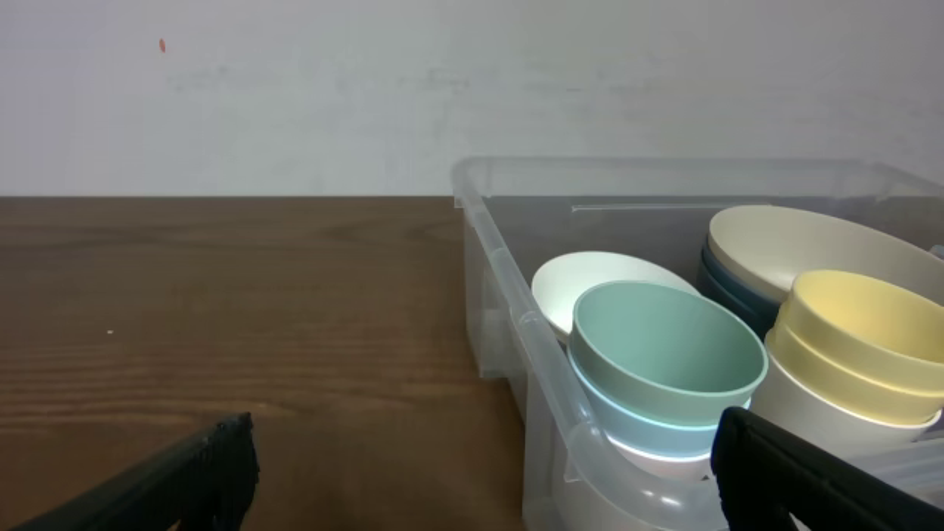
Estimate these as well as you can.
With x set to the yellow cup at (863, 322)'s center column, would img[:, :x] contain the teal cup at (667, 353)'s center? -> Yes
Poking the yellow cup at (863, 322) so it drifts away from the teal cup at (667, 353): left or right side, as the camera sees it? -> Left
